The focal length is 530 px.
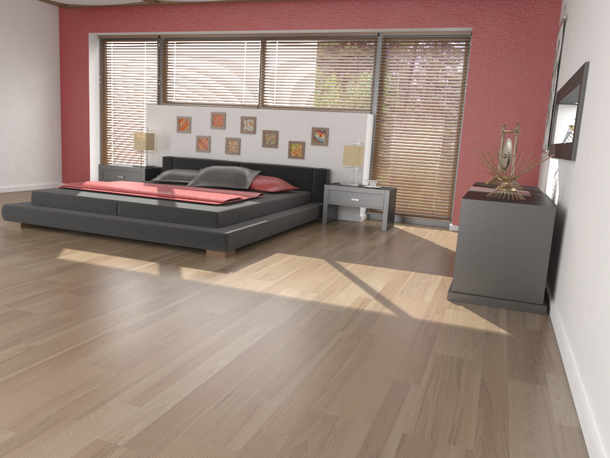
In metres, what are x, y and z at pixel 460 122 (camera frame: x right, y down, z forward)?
(1.69, -1.15, 5.72)

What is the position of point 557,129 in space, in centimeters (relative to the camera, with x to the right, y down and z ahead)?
(199, -79, 417)

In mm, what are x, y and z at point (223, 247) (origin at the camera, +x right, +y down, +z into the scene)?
(-592, 136, 3819)

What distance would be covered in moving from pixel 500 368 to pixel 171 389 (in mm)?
1327

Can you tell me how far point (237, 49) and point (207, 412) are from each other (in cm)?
563

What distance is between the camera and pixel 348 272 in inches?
143

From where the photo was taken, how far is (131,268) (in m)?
3.42

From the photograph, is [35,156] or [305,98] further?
[35,156]

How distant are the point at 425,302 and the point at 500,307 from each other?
1.40 feet

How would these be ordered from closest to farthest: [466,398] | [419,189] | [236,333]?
[466,398] < [236,333] < [419,189]

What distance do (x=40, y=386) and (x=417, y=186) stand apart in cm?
481

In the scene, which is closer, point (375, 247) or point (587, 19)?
point (587, 19)

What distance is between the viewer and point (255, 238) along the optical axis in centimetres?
426

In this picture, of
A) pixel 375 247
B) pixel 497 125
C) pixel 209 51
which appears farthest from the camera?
pixel 209 51

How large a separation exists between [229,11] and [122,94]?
198cm

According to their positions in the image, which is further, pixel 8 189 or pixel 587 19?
pixel 8 189

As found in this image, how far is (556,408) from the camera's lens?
1.88 m

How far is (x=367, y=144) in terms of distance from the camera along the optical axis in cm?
594

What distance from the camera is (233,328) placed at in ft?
8.14

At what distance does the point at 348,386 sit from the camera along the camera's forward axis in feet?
6.44

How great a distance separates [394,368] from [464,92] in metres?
4.31

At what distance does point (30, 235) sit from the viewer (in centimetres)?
425

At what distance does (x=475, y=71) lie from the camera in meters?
5.43
